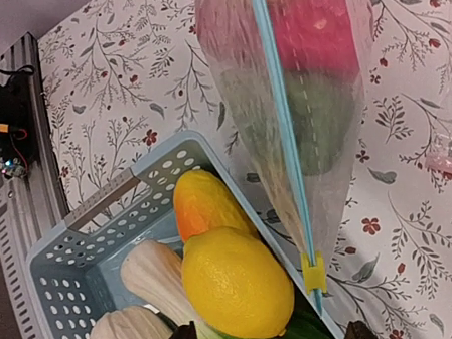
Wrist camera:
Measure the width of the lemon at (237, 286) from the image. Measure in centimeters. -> 7.0 centimeters.
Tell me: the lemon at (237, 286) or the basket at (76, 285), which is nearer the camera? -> The lemon.
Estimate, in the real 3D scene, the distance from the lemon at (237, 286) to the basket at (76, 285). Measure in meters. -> 0.214 meters.
